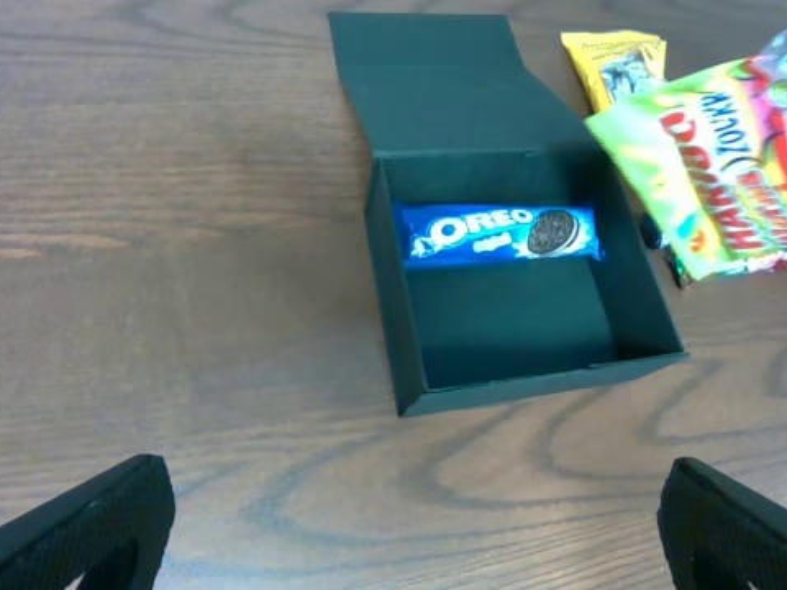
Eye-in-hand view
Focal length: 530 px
Distance the end effector must still advance to draw level with the blue biscuit pack at pixel x=453, y=235? Answer in cm. Tell me briefly.
Answer:
33.3 cm in the pointing direction.
The blue biscuit pack at pixel x=453, y=235 right of the gripper? (Y/N)
Answer:
Y.
